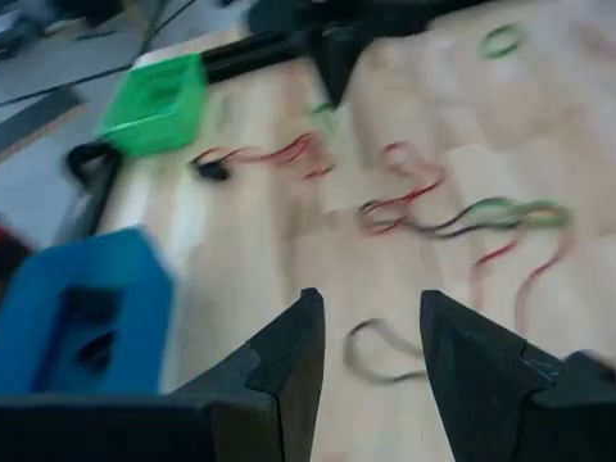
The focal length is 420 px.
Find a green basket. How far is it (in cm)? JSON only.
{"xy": [148, 123], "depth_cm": 51.2}
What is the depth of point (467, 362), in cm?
7.6
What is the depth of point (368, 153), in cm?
45.5
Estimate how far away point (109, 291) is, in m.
0.414
